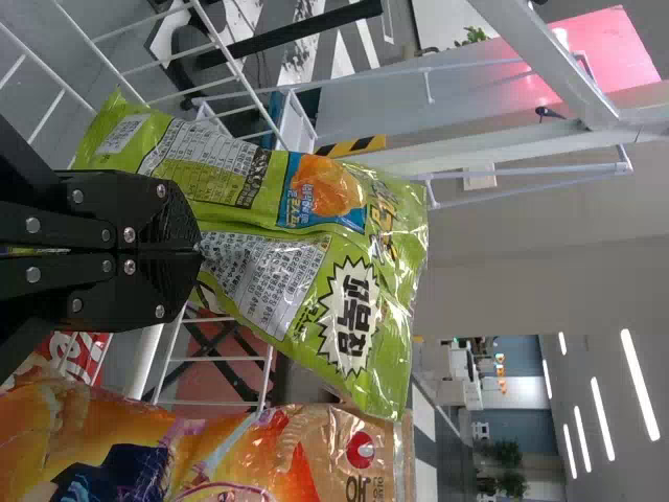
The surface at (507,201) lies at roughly 53.9 in from the camera.
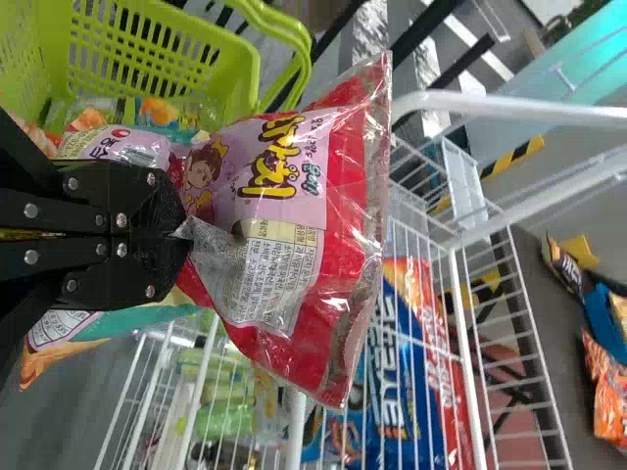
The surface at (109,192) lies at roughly 5.1 in from the camera.
